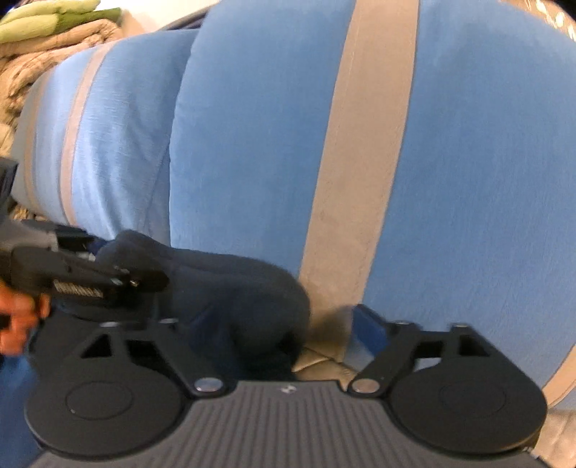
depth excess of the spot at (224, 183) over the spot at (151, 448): 17.6 centimetres
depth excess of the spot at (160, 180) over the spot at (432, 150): 12.0 centimetres
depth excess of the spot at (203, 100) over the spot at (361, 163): 3.4 centimetres
